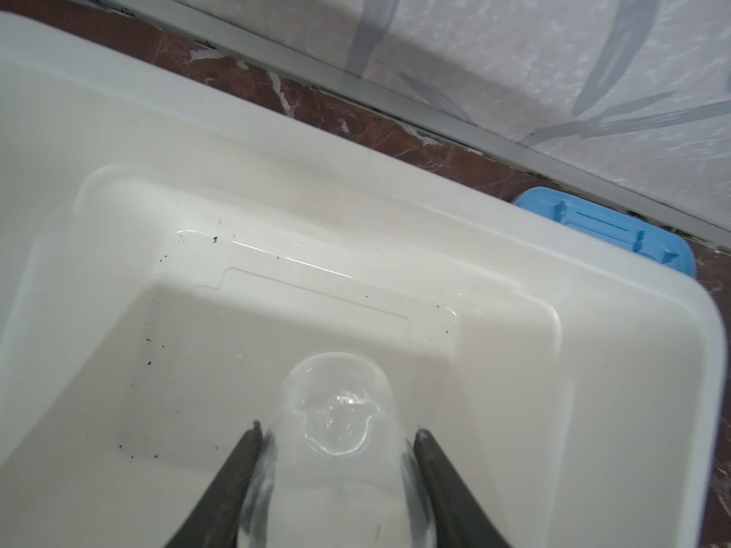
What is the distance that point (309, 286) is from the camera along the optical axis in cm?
26.8

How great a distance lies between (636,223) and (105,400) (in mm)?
531

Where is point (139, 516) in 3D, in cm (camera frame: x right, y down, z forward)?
(-18.0, 18.1, 22.9)

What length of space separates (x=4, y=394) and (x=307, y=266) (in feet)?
0.63

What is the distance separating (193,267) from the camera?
243 mm

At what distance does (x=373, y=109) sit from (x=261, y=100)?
0.11 m

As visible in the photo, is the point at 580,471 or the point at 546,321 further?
the point at 546,321

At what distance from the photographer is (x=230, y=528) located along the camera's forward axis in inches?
2.47

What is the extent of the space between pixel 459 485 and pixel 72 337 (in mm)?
216

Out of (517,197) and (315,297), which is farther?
(517,197)

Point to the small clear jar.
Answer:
(332, 384)

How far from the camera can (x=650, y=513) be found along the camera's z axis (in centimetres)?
15.0

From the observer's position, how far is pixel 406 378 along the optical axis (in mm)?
294

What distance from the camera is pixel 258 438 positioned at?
0.09m

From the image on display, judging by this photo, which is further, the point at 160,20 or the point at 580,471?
the point at 160,20

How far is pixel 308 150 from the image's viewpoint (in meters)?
0.10

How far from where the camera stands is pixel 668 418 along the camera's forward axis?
0.15m

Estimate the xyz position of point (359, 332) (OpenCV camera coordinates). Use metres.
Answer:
(-0.006, 0.050, 0.281)
